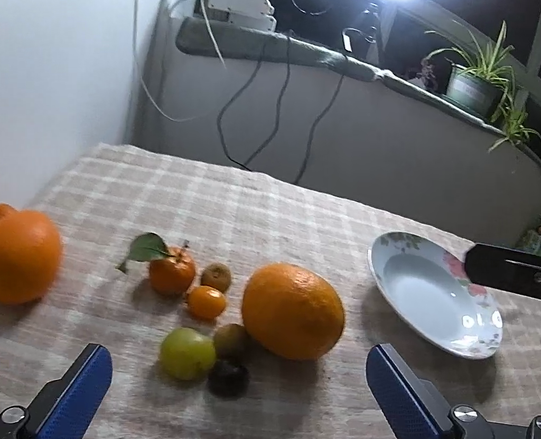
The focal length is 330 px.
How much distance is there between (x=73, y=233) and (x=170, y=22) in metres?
0.527

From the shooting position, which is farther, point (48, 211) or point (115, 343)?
point (48, 211)

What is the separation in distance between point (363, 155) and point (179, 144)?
420mm

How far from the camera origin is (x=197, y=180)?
1.302ft

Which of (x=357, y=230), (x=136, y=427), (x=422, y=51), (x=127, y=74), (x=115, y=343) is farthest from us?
(x=422, y=51)

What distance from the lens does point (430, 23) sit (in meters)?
1.169

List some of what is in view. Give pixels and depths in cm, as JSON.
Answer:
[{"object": "potted plant", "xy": [475, 80], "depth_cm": 66.6}]

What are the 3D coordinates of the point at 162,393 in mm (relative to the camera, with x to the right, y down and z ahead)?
(-64, 105, 169)

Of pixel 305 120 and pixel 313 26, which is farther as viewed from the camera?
pixel 313 26

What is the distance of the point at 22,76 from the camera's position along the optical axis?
224 mm

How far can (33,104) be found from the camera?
0.259 m

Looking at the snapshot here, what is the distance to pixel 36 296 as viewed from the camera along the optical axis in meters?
0.181

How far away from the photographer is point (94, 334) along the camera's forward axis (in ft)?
0.611

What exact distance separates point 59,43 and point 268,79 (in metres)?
0.427

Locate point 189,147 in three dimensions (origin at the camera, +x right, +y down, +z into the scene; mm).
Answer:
(-176, -163, 698)

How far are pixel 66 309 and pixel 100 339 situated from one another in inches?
1.47

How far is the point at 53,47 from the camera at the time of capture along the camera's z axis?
25.9 cm

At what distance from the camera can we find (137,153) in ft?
1.347
